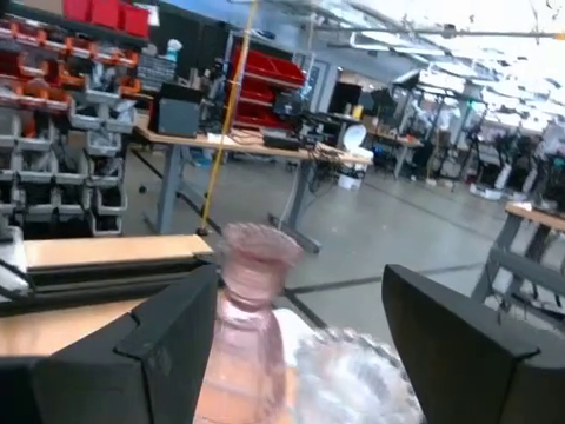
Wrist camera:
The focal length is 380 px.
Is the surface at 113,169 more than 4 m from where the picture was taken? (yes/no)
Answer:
No
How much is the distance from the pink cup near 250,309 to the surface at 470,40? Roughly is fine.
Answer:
Around 6.3 m
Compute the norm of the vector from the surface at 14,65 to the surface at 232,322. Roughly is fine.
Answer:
Around 2.0 m
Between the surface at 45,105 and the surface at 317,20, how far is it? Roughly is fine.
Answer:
Around 4.6 m
